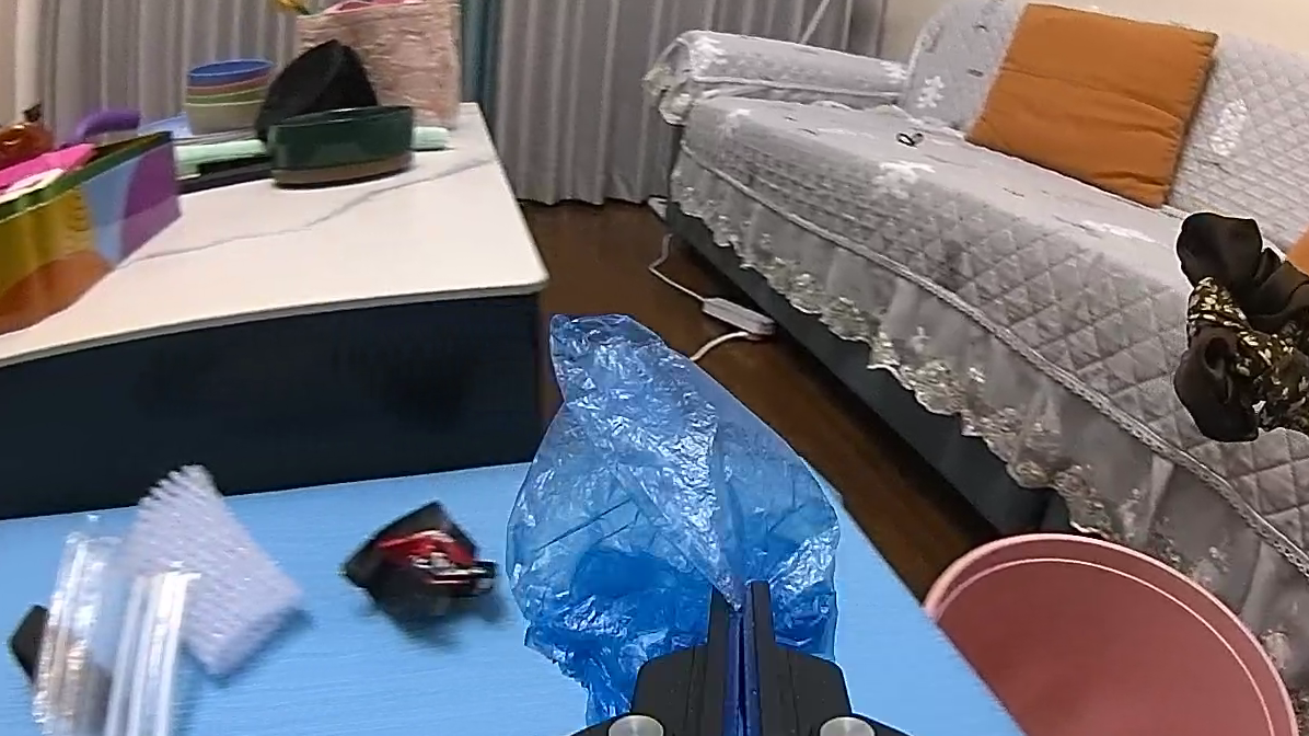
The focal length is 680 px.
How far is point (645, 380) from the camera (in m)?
0.135
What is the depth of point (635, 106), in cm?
198.1
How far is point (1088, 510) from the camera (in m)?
0.631
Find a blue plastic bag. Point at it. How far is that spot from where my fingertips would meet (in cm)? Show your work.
Where the fingertips would meet: pixel (742, 607), depth ~ 13.1 cm
Blue plastic bag: pixel (660, 495), depth ~ 12.2 cm
Forward = object depth - fingertip depth = 12.2 - 13.1 = -0.9 cm
Right of the fingertips ~ -1.5 cm
Down from the fingertips ~ -2.3 cm
Straight-line distance = sqrt(forward**2 + right**2 + down**2) = sqrt((-0.9)**2 + (-1.5)**2 + (-2.3)**2) = 2.9 cm
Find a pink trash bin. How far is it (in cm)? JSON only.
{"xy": [1122, 668], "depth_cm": 40.6}
